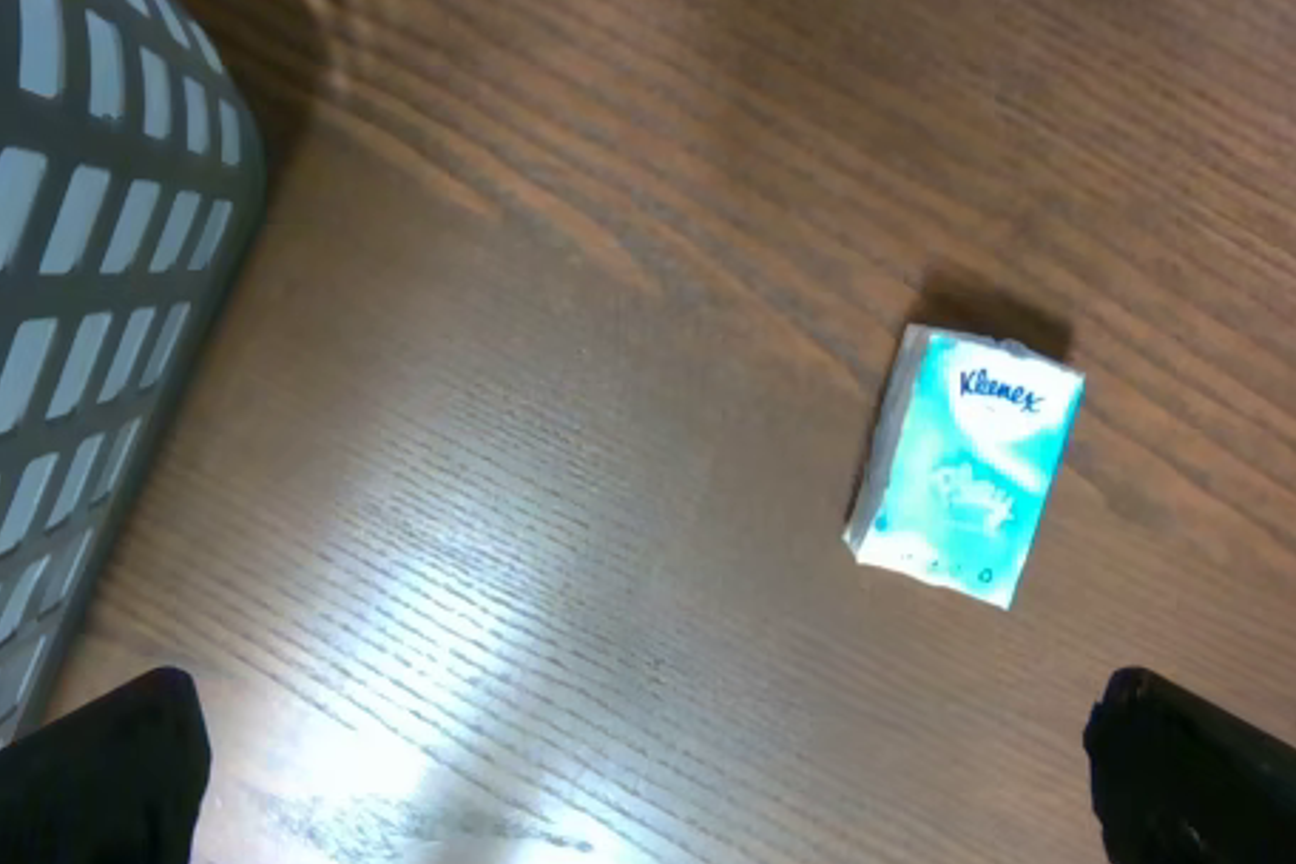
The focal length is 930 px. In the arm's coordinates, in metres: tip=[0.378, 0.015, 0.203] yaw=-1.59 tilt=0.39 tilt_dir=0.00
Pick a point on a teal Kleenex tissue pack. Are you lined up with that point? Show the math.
Teal Kleenex tissue pack: pixel (981, 399)
Where the gripper would land: (642, 454)
Error right in the image ~ 0.100 m
Error up in the image ~ 0.022 m
Image right, in the arm's axes = (cos(yaw), sin(yaw)) = (cos(-1.59), sin(-1.59)) = (-0.019, -1.000)
Image up, in the arm's axes = (-sin(yaw), cos(yaw)) = (1.000, -0.019)
Move = error right * image right + error up * image up = 0.100 * (-0.019, -1.000) + 0.022 * (1.000, -0.019) = (0.020, -0.100) m
Goal = tip + move = (0.378, 0.015) + (0.020, -0.100) = (0.398, -0.085) m
Length of the move = sqrt(0.020**2 + (-0.100)**2) = 0.102 m
Lined up (within 0.02 m)? 0.102 >= 0.02, so no
